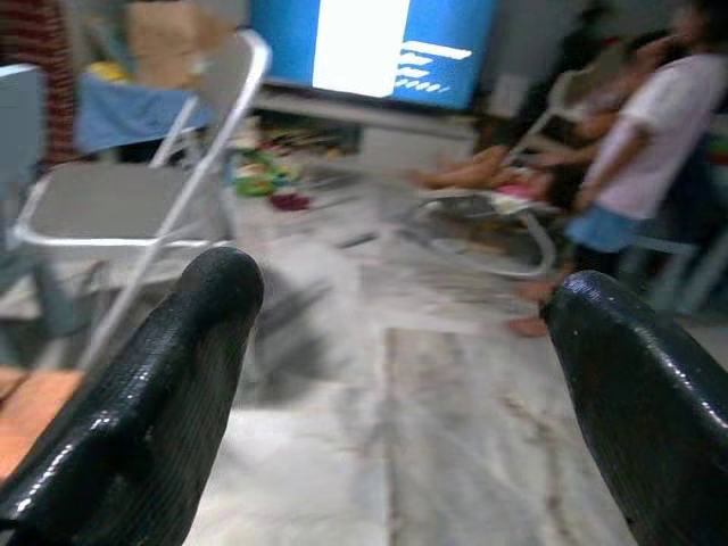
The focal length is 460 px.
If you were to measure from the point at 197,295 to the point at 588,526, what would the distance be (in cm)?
111.5

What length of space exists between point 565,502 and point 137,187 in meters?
1.14

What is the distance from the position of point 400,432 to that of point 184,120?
34.67 inches

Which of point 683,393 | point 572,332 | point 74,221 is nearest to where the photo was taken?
point 683,393

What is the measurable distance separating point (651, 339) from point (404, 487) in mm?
971

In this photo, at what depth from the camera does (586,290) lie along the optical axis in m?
0.09

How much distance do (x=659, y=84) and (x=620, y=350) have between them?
136.3cm

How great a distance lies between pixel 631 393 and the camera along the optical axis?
7.2 centimetres

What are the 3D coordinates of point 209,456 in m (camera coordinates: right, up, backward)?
(-0.026, -0.032, -0.077)

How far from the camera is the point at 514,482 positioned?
987 mm

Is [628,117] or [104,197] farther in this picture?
[628,117]

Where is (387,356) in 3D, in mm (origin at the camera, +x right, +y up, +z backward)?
(65, -238, -1240)

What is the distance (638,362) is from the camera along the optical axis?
72 mm

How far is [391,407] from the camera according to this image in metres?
1.10

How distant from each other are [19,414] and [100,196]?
1.405 ft

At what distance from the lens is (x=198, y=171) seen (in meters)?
0.77

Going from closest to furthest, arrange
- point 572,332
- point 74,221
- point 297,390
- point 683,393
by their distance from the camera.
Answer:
point 683,393, point 572,332, point 74,221, point 297,390

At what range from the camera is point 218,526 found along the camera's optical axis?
81.8 centimetres

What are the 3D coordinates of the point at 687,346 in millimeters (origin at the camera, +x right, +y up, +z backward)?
(51, -12, -71)

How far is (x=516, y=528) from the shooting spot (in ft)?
2.97

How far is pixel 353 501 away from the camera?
89.6 centimetres

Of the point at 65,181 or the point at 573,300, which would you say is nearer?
the point at 573,300

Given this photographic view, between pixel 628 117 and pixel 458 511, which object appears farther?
pixel 628 117
